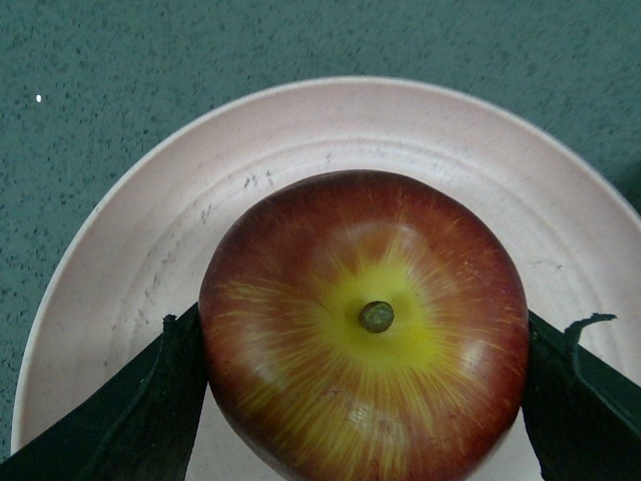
What is the distance between the camera and the surface at (422, 219)? Use cm. Number only. -> 8.2
How much distance separates the camera from the surface at (474, 106)? Use cm. Number only. -> 16.1
Find the distance between the surface at (256, 238) and the surface at (139, 336). Use cm. Number only. -> 8.4
Give an estimate of the distance between the surface at (474, 106) and the surface at (239, 192). Use cm. Number only. -> 10.1
In three-dimensional space, how far apart are the surface at (79, 264) and the surface at (87, 33)? Use cm. Number only. -> 13.7
Assess if the surface at (87, 33) is at a larger distance from the camera than the surface at (239, 192). Yes or no? -> Yes
What's the camera's distance to the surface at (256, 238)? Use cm. Number only. -> 8.3
Depth to the surface at (79, 264), please. Use cm. Number only. -> 13.2
